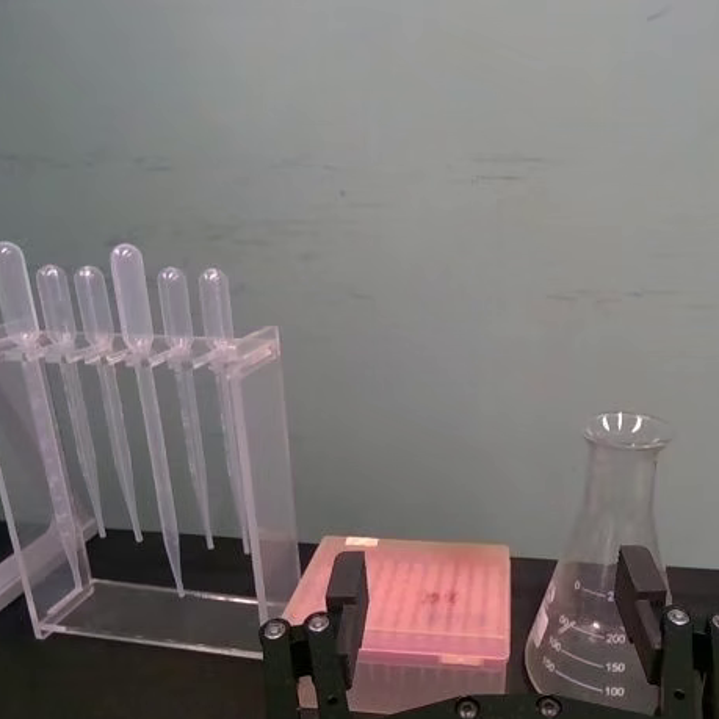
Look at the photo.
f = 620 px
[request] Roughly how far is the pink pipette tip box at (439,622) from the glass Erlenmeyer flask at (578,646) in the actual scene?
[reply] The pink pipette tip box at (439,622) and the glass Erlenmeyer flask at (578,646) sit about 70 mm from each other.
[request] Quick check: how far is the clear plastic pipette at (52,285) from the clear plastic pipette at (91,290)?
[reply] The clear plastic pipette at (52,285) and the clear plastic pipette at (91,290) are 24 mm apart.
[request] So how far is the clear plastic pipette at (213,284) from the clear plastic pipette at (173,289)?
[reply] The clear plastic pipette at (213,284) and the clear plastic pipette at (173,289) sit about 25 mm from each other.
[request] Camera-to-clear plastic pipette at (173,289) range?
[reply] The scene depth at the clear plastic pipette at (173,289) is 304 mm.
